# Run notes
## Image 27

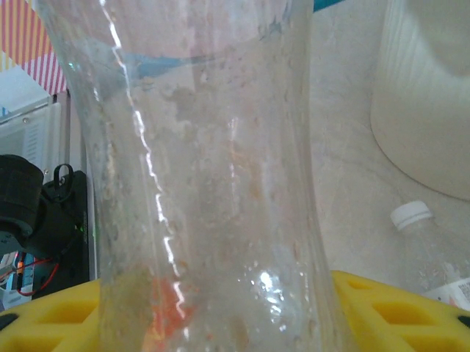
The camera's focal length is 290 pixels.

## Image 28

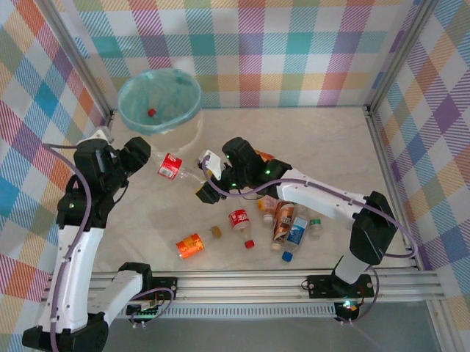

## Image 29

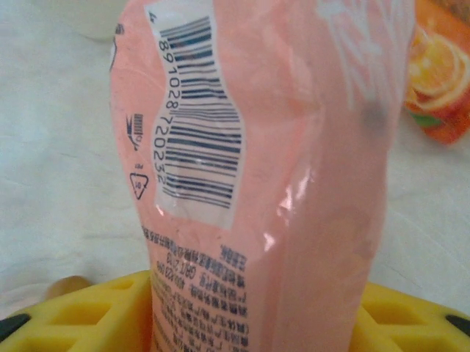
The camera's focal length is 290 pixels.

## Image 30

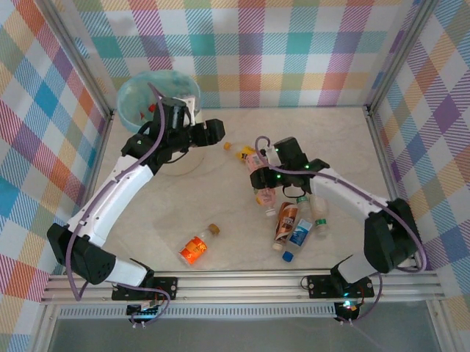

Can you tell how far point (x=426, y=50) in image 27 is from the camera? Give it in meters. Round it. 0.20m.
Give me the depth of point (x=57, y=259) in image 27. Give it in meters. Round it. 0.36m.
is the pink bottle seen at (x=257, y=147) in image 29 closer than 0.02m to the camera No.
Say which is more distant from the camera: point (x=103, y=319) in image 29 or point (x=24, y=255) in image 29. Point (x=24, y=255) in image 29.
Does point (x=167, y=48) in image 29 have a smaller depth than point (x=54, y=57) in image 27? Yes.
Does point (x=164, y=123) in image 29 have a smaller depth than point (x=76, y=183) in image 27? Yes.
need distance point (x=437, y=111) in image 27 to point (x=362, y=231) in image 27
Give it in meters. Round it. 0.14m.
